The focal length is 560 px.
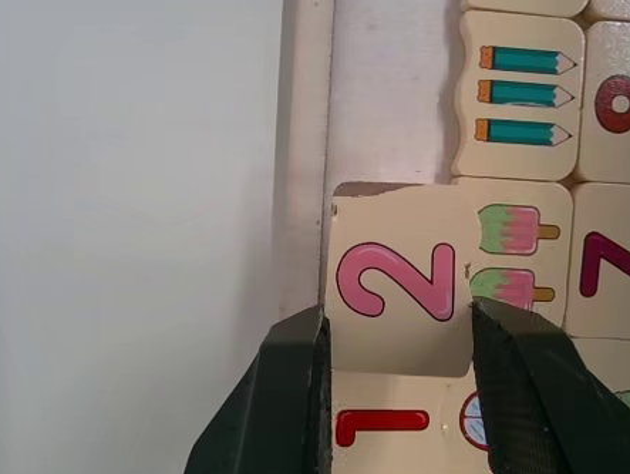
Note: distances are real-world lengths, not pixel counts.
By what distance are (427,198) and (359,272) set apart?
0.71 inches

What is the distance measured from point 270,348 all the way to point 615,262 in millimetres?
88

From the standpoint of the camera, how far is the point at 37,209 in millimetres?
122

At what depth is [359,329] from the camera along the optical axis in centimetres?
9.5

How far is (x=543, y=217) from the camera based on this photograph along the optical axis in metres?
0.123

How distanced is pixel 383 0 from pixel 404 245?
0.058 meters

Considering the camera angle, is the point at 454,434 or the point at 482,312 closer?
the point at 482,312

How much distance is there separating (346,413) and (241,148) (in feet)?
0.205

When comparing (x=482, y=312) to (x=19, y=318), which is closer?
(x=482, y=312)

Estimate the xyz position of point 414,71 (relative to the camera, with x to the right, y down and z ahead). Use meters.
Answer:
(0.022, -0.036, 0.122)

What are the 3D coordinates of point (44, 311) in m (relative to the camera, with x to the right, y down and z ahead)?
(-0.059, 0.016, 0.123)

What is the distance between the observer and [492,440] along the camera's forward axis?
8.7 centimetres

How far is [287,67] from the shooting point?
0.122 meters

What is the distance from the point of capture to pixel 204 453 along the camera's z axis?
0.066 m

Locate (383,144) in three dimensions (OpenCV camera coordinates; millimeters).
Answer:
(15, -20, 123)

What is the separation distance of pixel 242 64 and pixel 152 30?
0.020 meters

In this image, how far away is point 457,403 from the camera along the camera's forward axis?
125 mm

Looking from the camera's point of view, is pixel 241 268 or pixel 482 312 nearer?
pixel 482 312

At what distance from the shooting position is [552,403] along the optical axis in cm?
6.6

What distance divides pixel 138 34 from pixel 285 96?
33 mm

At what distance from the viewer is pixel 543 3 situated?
0.121 meters
